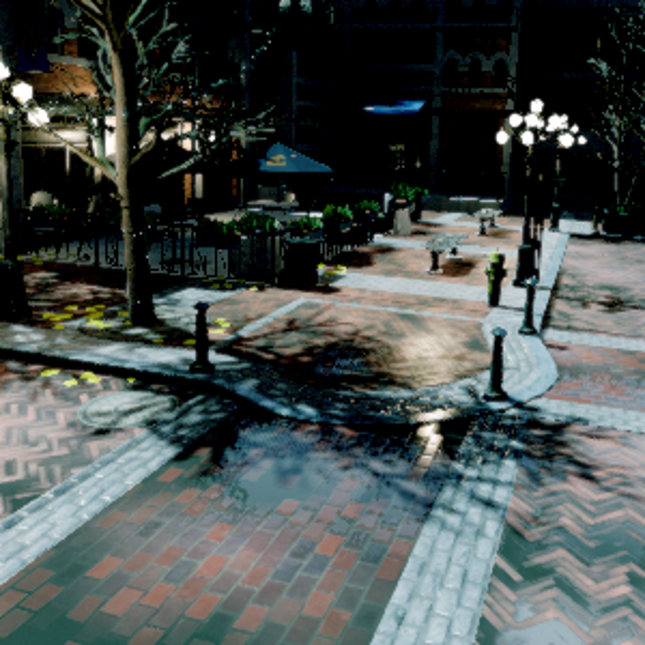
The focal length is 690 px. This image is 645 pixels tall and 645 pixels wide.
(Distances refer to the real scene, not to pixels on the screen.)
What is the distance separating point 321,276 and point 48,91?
7.56 m

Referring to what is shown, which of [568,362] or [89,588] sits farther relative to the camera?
[568,362]

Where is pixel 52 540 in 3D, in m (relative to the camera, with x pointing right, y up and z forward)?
(-1.98, -1.60, 5.59)

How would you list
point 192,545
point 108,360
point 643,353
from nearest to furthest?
point 192,545, point 108,360, point 643,353

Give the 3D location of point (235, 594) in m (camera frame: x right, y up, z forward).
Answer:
(-0.55, -1.81, 4.95)

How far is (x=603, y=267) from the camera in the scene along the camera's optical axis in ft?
54.2

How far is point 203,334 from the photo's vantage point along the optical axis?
28.0ft

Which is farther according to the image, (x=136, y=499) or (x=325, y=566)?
(x=136, y=499)

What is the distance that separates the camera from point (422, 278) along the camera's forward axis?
14.3 metres

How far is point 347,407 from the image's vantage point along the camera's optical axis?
7.93 m

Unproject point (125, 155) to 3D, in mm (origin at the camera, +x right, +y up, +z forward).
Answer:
(-2631, 2304, 9523)

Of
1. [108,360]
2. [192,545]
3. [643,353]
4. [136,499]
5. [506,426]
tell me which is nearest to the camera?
[192,545]

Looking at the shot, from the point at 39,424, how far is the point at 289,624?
4.08 metres

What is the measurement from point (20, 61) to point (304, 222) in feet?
22.0

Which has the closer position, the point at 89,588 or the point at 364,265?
the point at 89,588

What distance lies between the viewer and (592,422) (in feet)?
25.0

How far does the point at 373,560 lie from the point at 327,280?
29.2 feet

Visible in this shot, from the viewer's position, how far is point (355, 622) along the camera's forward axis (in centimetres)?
466

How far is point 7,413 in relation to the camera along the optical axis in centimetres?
786

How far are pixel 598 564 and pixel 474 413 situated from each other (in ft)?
8.83

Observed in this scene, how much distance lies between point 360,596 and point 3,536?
2.76 metres

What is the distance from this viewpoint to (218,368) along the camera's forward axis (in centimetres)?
882

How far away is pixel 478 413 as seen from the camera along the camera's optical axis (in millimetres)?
7736
